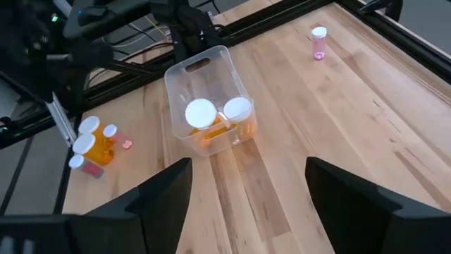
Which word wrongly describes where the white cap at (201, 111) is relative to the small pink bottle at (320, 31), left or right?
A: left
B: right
B
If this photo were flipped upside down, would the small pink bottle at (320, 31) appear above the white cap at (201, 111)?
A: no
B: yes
A
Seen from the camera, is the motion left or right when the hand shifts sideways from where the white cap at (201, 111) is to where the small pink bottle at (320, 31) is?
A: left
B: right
B
